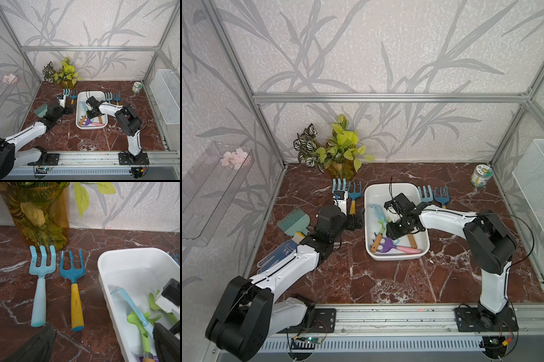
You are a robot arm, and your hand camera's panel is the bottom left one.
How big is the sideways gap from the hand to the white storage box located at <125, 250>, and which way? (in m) 0.064m right
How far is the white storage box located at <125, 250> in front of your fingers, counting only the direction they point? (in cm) ~22.7cm
